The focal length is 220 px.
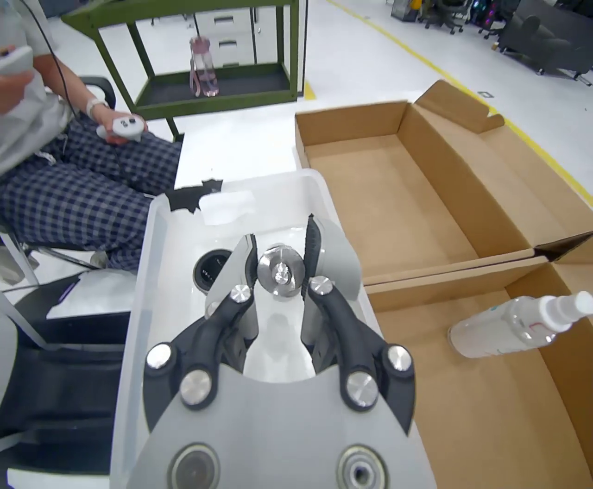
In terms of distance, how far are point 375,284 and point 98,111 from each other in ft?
2.408

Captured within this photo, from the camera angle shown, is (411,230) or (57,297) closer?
(411,230)

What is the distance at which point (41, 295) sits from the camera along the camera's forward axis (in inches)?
21.21

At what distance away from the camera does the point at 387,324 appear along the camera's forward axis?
0.249 meters

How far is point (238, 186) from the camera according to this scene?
253 millimetres

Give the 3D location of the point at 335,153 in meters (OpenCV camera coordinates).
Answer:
(0.090, -0.157, 0.418)

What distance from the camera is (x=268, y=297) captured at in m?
0.280

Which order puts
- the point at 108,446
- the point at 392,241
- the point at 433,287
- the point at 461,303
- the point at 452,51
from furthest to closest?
the point at 452,51
the point at 108,446
the point at 392,241
the point at 461,303
the point at 433,287

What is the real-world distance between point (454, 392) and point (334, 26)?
4.248 meters

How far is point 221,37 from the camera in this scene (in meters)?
1.540

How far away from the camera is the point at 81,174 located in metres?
0.491

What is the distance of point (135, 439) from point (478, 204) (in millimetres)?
428

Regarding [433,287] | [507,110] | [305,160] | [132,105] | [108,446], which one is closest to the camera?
[433,287]

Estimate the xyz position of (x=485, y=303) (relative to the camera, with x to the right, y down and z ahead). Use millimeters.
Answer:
(242, 82, 253)

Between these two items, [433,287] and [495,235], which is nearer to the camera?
[433,287]

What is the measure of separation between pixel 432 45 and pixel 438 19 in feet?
3.484

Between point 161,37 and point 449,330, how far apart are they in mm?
4319

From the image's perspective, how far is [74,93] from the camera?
1.698 feet

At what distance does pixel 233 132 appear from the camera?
1.587ft

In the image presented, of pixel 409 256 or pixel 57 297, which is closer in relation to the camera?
pixel 409 256

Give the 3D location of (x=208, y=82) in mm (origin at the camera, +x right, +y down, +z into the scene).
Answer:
(-351, -688, 966)

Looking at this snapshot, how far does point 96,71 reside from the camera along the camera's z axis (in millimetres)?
2345

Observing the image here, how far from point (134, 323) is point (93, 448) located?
0.560 metres
